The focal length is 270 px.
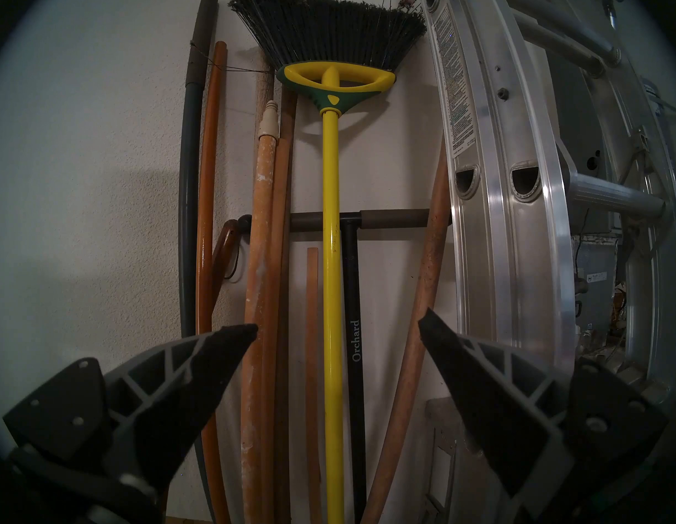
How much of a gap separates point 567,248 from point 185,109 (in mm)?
551

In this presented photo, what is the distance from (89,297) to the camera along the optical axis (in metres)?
0.443

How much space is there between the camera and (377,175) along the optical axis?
1.715 feet

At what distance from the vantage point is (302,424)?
0.493 m

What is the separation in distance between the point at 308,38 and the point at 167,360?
0.491 meters

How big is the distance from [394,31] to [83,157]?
25.46 inches

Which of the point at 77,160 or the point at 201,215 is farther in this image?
the point at 77,160

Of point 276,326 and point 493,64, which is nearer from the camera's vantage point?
point 493,64

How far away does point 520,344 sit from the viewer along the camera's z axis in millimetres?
250

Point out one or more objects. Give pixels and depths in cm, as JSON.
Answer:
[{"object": "broom handle", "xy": [333, 257], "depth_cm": 36.3}]

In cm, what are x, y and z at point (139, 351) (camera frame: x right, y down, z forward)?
(-38.2, 17.3, 46.6)

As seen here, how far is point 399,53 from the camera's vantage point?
1.483 ft

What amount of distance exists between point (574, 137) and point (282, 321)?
34.84 inches

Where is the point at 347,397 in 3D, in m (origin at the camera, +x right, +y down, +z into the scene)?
(0.018, 0.262, 0.507)

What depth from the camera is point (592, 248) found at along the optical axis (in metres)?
0.743

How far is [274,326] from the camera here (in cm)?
37.8

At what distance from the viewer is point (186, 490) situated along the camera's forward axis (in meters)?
0.490

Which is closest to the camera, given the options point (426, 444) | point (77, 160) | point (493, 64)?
point (493, 64)
